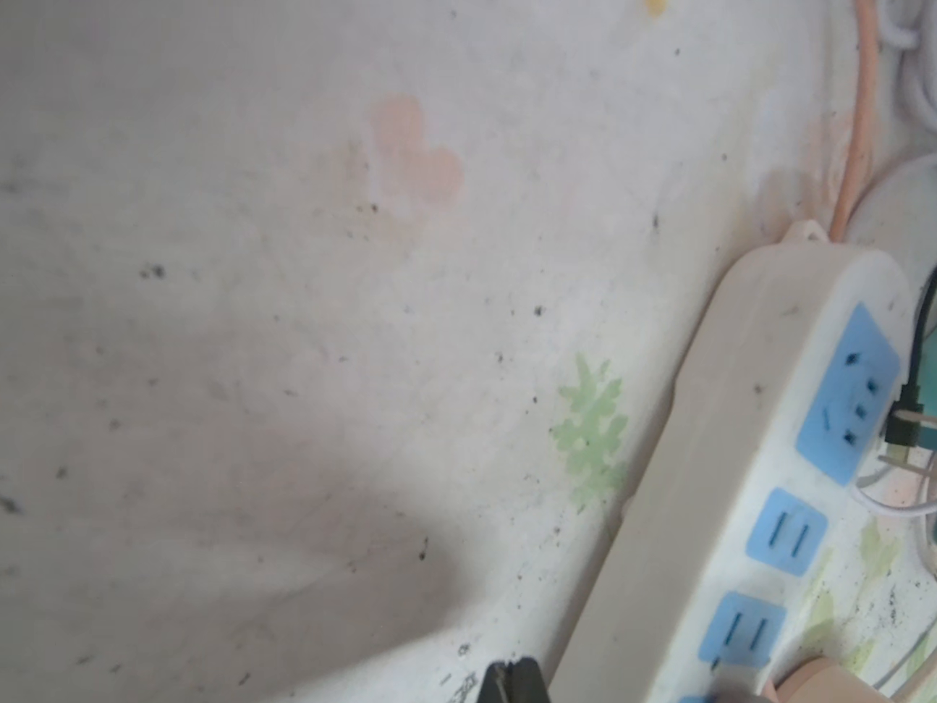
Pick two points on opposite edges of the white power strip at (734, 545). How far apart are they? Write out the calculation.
True size: about 4.9 cm
Endpoints: (631, 503), (806, 575)
Size in the image = sqrt((806 - 631)^2 + (575 - 503)^2) = 189 px
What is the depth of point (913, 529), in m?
0.248
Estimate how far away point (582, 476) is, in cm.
11.5
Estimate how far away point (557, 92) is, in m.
0.089
